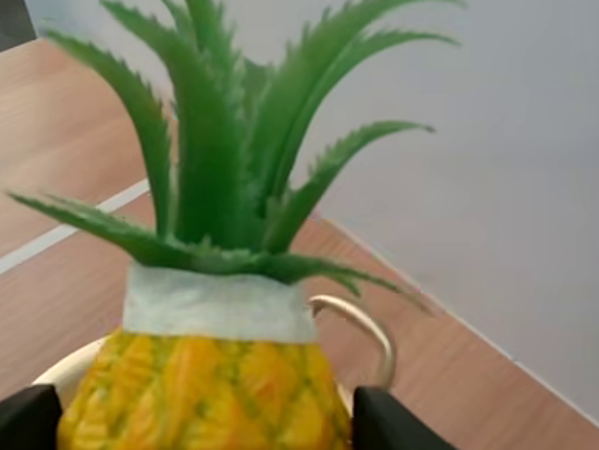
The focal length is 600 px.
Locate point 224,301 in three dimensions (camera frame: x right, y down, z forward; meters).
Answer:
(-0.013, 0.013, 0.104)

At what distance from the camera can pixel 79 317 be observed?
1.162ft

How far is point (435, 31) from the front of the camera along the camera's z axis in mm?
277

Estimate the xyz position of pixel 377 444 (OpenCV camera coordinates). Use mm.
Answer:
(13, 37, 101)

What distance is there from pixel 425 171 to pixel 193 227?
241 millimetres

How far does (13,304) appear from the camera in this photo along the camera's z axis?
1.168 feet

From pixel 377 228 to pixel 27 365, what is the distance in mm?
226

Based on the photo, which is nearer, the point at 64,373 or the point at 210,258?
the point at 210,258

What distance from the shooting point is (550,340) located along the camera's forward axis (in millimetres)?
326

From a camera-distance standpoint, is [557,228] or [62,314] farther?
[62,314]

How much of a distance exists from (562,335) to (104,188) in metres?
0.31

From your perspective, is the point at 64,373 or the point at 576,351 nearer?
the point at 64,373

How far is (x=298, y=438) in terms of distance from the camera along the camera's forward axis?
9.6 centimetres

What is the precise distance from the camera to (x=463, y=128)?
0.29 metres

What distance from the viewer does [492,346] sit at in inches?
14.33

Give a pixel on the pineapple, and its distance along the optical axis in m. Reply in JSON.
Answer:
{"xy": [199, 447], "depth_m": 0.089}

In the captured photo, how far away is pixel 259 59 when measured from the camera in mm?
390

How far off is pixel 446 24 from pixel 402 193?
0.11 metres
